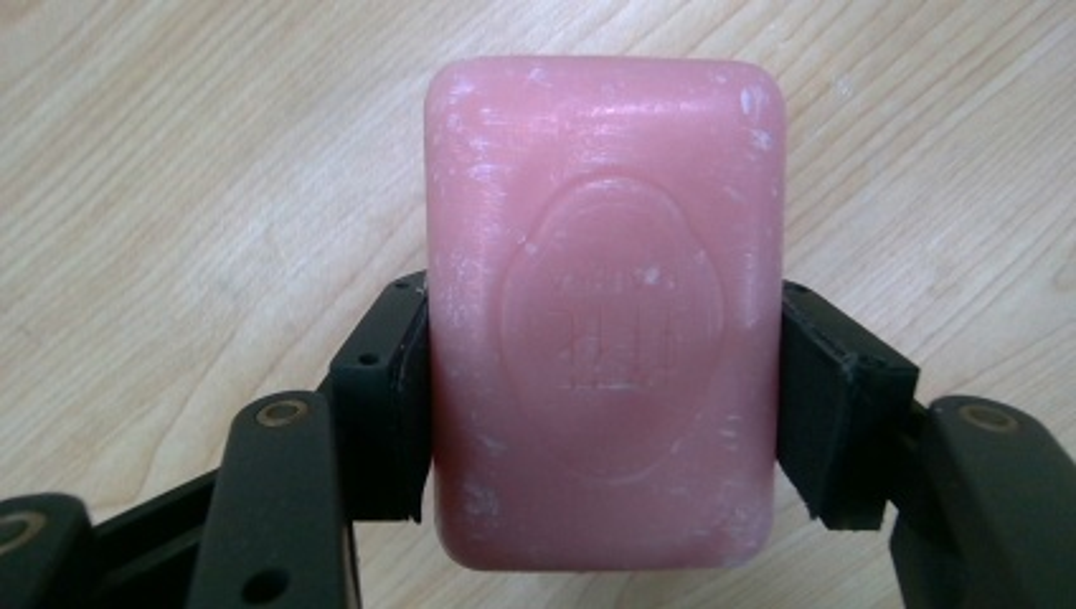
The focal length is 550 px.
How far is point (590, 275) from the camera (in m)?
0.066
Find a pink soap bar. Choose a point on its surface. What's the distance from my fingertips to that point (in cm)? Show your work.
Where the fingertips would meet: pixel (587, 314), depth ~ 11.2 cm
Pink soap bar: pixel (607, 158), depth ~ 6.5 cm
Forward = object depth - fingertip depth = 6.5 - 11.2 = -4.7 cm
Right of the fingertips ~ -0.2 cm
Down from the fingertips ~ -1.9 cm
Straight-line distance = sqrt(forward**2 + right**2 + down**2) = sqrt((-4.7)**2 + (-0.2)**2 + (-1.9)**2) = 5.1 cm
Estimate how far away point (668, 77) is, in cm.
6.5
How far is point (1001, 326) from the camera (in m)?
0.144
